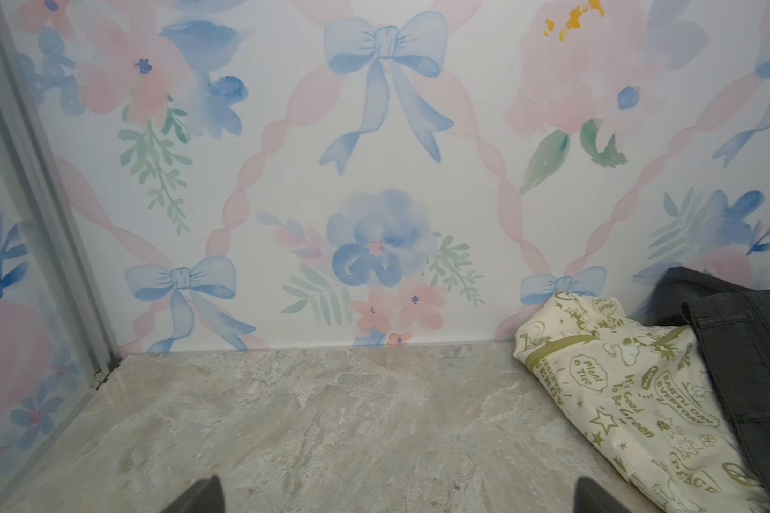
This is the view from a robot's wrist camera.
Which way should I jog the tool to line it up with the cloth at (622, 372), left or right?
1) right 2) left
1)
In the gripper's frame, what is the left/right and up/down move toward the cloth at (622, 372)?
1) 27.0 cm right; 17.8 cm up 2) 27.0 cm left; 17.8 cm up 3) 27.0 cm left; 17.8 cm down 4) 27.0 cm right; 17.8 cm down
4)
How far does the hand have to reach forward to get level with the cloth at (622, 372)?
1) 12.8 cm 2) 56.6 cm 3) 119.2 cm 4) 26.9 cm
4)
